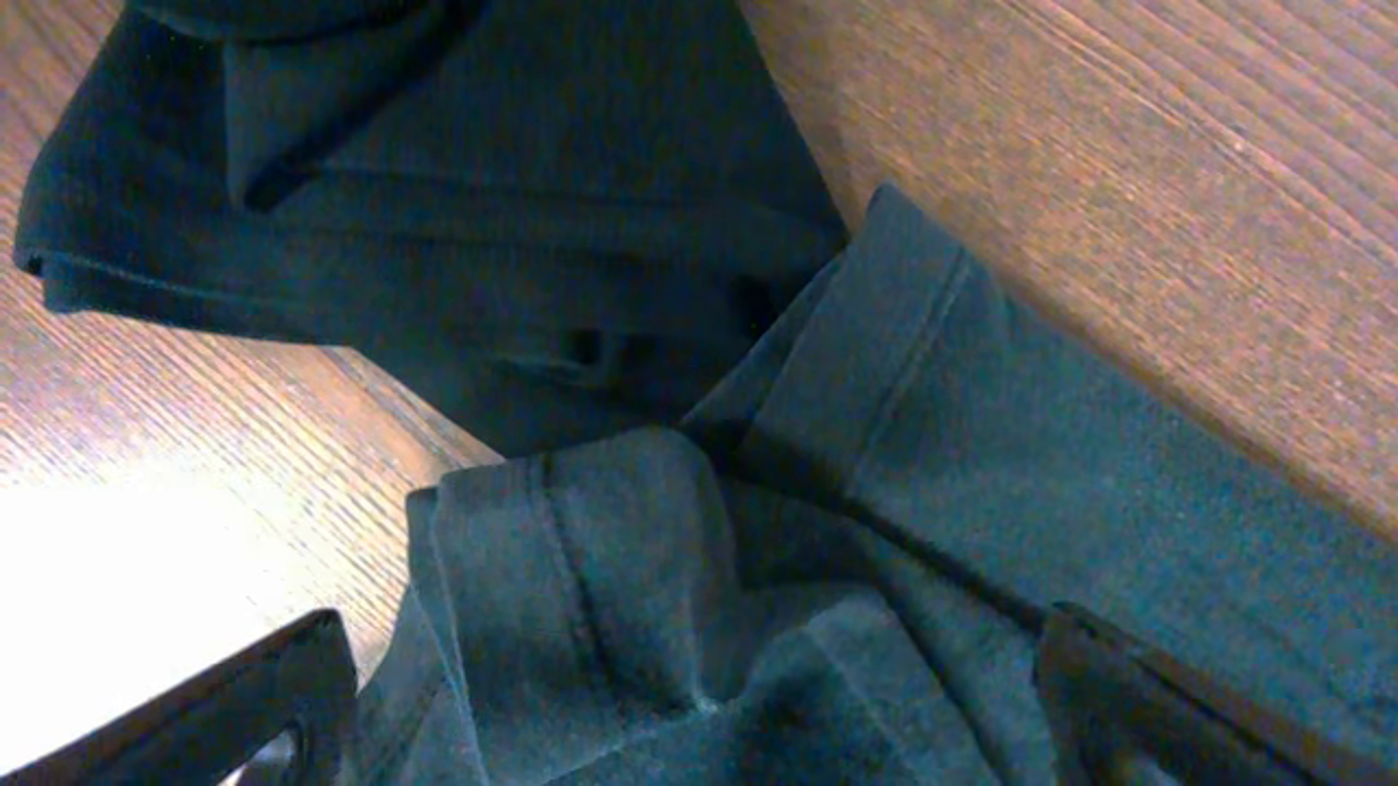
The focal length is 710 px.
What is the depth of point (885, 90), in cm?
16.4
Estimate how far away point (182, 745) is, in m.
0.065
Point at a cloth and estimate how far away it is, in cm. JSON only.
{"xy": [726, 601], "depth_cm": 12.3}
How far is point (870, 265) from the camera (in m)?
0.138
